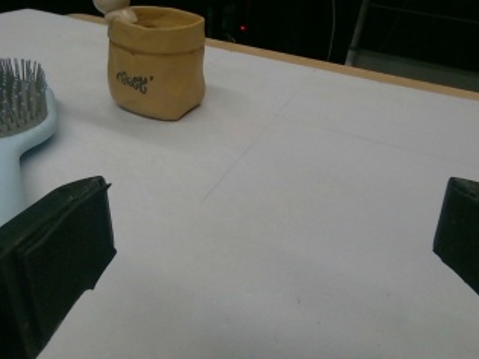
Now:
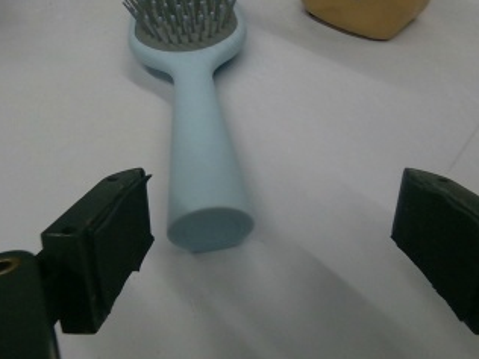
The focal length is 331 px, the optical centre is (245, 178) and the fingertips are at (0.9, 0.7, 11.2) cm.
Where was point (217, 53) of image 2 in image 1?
[25, 139]
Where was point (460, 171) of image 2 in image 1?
[211, 200]
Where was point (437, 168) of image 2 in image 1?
[194, 200]
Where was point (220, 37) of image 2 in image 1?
[29, 126]
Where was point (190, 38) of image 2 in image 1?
out of view
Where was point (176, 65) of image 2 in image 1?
out of view
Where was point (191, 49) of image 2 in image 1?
[0, 137]
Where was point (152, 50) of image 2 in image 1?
out of view
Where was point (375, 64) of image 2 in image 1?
[165, 137]
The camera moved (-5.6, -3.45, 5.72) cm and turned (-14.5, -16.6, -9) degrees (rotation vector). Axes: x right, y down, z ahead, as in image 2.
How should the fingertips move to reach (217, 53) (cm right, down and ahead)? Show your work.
Same point in image 1: (25, 139)
Lens distortion: small
With the camera's turn undone = (25, 139) rotated by (14.5, 16.6, 9) degrees = (148, 35)
Parallax in x = 148 − 217 = -69 px
Pixels from centre = 148 − 245 = -97 px
Depth = (focal length × move right − pixels from centre × move ahead) ÷ parallax = (331 × (-5.6) − (-97) × 5.72) ÷ (-69) = (-1853.6 − (-554.84)) ÷ (-69) = -1298.76 ÷ (-69) = 18.8 cm
Right of the camera = (x − centre x) × depth ÷ focal length = (217 − 245) × 18.8 ÷ 331 = -1.6 cm
Down from the camera = (y − centre y) × depth ÷ focal length = (53 − 178) × 18.8 ÷ 331 = -7.1 cm
From the fingertips = (right, down, depth) − fingertips = (-1.6, -7.1, 18.8) − (0.9, 0.7, 11.2) = (-2.5, -7.8, 7.6) cm
Between the fingers? no
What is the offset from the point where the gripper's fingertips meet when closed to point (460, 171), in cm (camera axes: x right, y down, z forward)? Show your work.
Same point in image 1: (211, 200)
Lens distortion: small
With the camera's turn undone = (211, 200) rotated by (14.5, 16.6, 9) degrees = (312, 117)
Parallax in x = 312 − 460 = -148 px
Pixels from centre = 312 − 245 = 67 px
Depth = (focal length × move right − pixels from centre × move ahead) ÷ parallax = (331 × (-5.6) − 67 × 5.72) ÷ (-148) = (-1853.6 − 383.24) ÷ (-148) = -2236.84 ÷ (-148) = 15.1 cm
Right of the camera = (x − centre x) × depth ÷ focal length = (460 − 245) × 15.1 ÷ 331 = 9.8 cm
Down from the camera = (y − centre y) × depth ÷ focal length = (171 − 178) × 15.1 ÷ 331 = -0.3 cm
From the fingertips = (right, down, depth) − fingertips = (9.8, -0.3, 15.1) − (0.9, 0.7, 11.2) = (8.9, -1.0, 3.9) cm
Between the fingers? no
